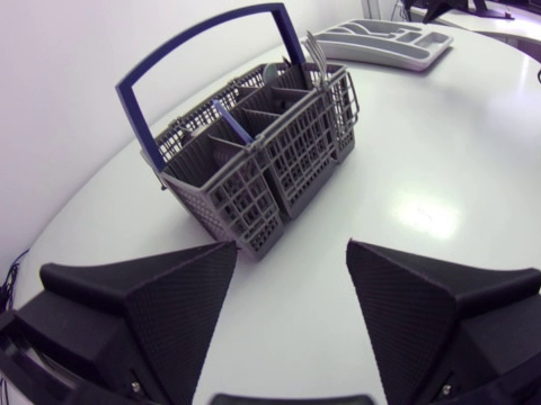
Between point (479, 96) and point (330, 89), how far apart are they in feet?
1.10

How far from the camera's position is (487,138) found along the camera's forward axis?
259 millimetres

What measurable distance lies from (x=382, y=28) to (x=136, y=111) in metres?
0.79

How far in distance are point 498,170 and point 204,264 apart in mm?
343

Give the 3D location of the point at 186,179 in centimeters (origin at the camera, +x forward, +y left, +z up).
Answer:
(24.4, 8.4, 2.2)

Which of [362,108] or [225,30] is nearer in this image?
[362,108]

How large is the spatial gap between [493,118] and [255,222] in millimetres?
400

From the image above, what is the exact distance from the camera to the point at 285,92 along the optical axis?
0.27 meters

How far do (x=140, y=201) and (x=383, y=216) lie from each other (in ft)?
1.28

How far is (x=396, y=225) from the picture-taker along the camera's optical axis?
0.24m

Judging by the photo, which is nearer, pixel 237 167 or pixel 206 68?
pixel 237 167

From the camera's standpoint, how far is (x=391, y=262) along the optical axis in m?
0.07

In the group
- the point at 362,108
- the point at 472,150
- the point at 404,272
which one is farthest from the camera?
the point at 362,108

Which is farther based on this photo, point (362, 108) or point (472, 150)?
point (362, 108)

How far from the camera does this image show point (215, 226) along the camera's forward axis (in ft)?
0.79

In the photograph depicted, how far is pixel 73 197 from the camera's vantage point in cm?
55.7

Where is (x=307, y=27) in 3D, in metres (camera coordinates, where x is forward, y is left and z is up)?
(0.894, -0.143, 0.744)

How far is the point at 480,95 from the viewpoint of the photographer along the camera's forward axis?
32.1 cm

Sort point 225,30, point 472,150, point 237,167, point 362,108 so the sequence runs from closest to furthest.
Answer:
point 237,167, point 472,150, point 362,108, point 225,30

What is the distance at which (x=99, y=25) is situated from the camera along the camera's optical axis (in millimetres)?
428

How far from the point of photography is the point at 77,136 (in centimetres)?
52.7

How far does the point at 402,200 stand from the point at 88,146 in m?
0.73

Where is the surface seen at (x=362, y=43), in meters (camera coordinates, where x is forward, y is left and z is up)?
(0.538, -0.233, 0.413)
